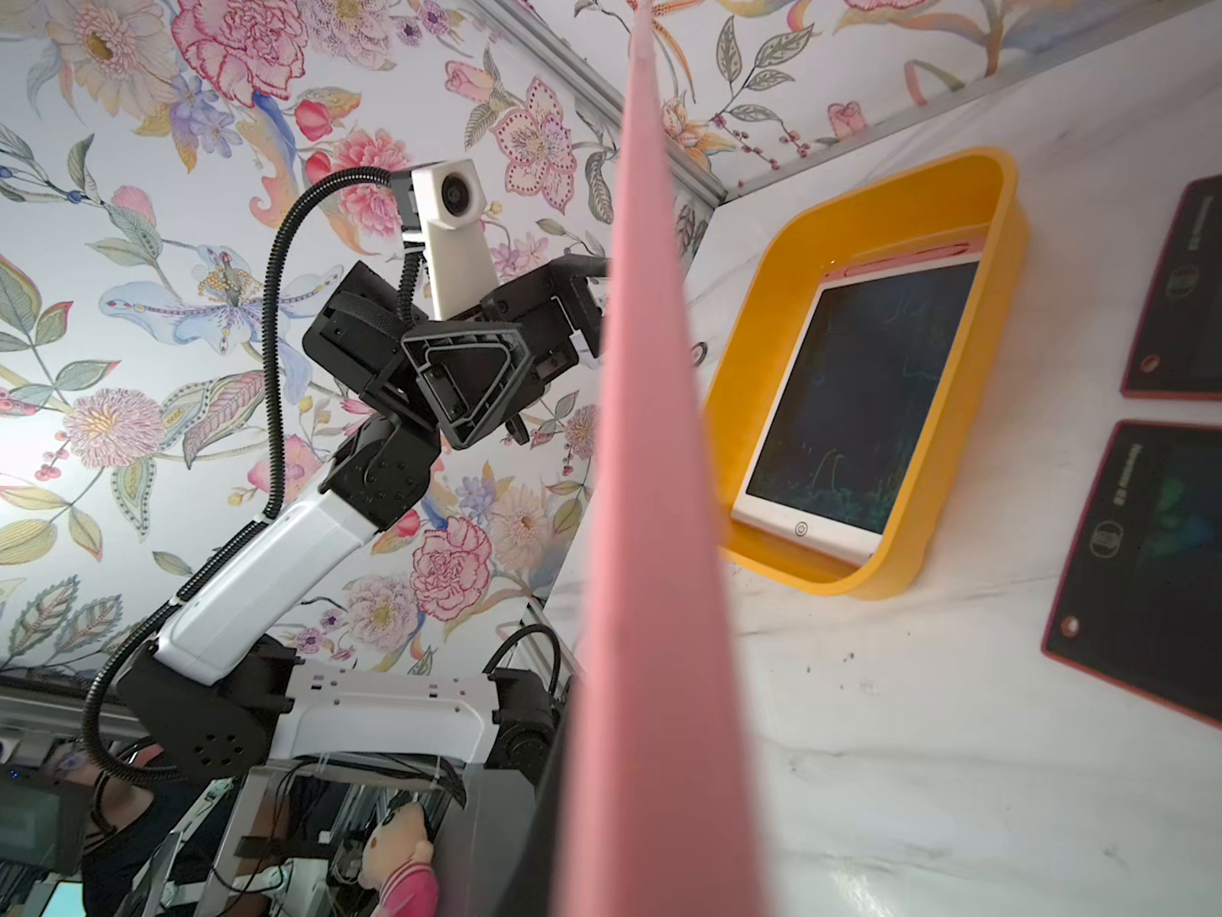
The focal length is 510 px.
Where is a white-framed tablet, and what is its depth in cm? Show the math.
Location: (868, 361)
Endpoints: (799, 542), (908, 257)
Size in the image = √((908 - 799)² + (542 - 257)²) = 305 px
True size ≈ 27.8 cm
Depth = focal length × true size / size in the image = 510 × 27.8 / 305 = 46.5 cm
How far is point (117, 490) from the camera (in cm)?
64.5
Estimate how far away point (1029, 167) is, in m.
0.433
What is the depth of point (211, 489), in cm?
68.7
